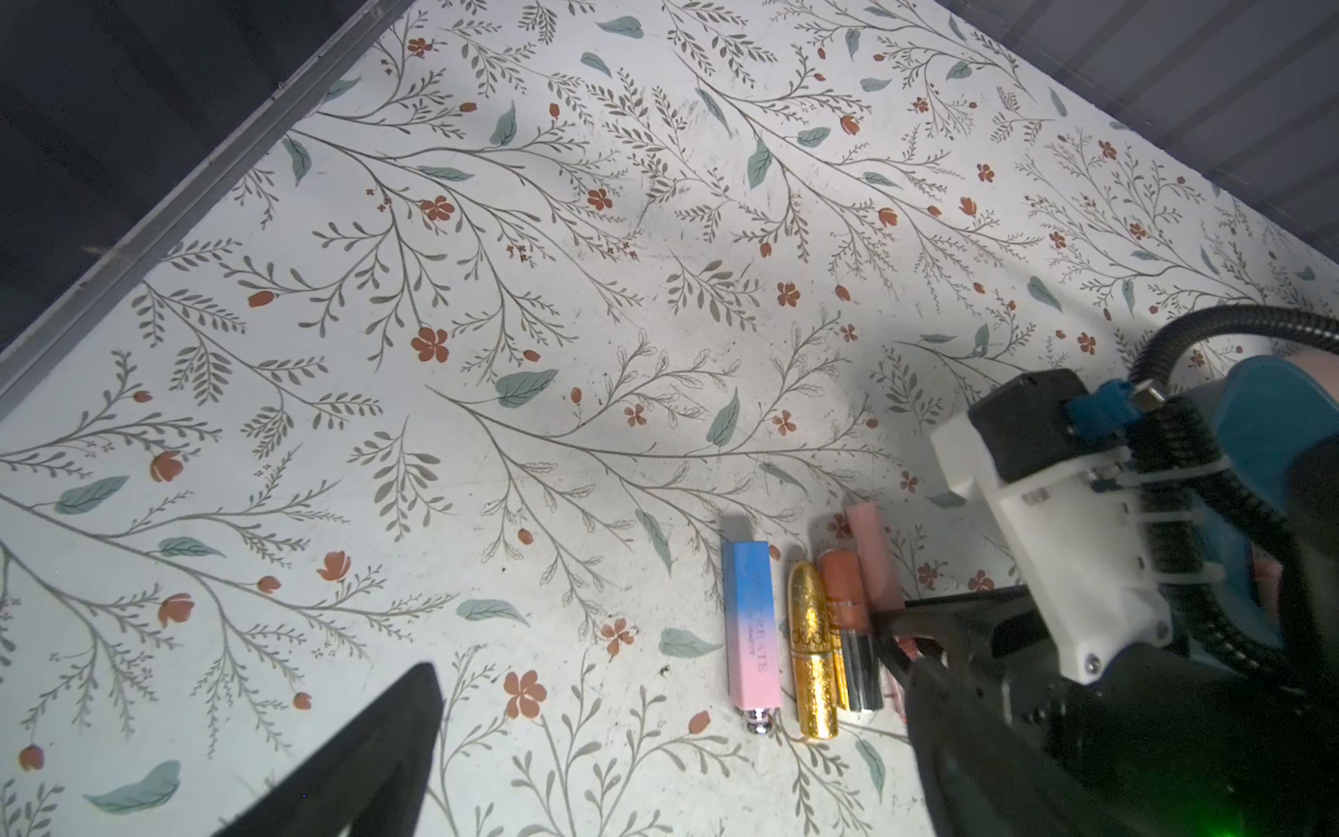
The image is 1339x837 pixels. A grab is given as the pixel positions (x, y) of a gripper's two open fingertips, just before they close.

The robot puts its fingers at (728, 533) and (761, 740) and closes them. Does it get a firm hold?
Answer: Yes

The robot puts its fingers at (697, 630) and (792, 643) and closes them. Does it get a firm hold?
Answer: No

